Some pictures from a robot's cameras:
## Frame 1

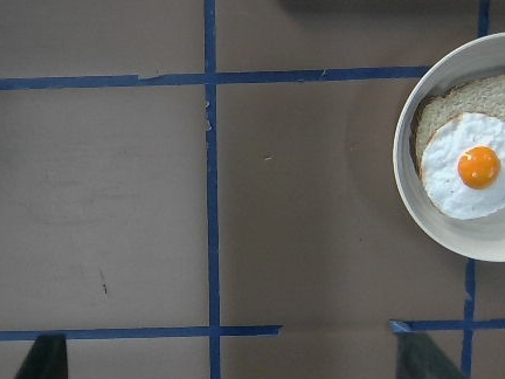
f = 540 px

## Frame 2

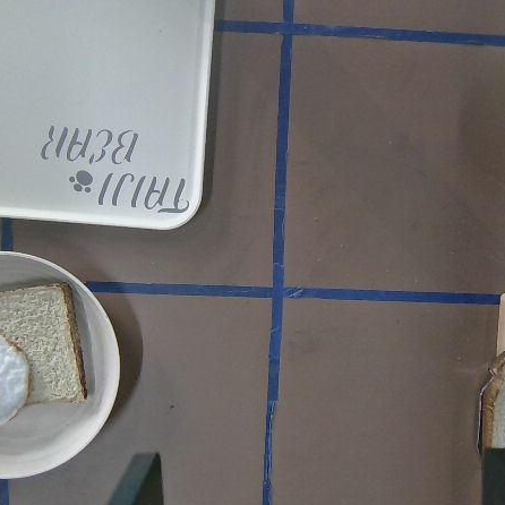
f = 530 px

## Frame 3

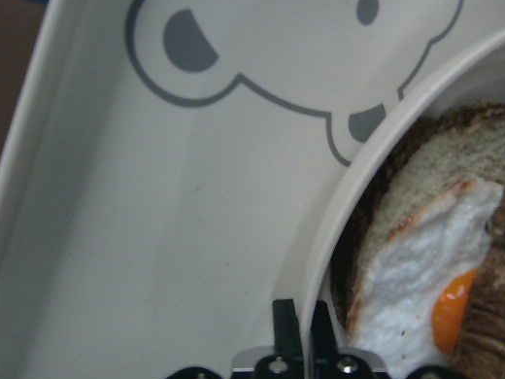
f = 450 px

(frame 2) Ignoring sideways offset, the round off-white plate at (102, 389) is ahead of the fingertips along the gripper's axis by 30.7 centimeters.
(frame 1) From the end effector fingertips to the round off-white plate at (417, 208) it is 36.8 centimeters.
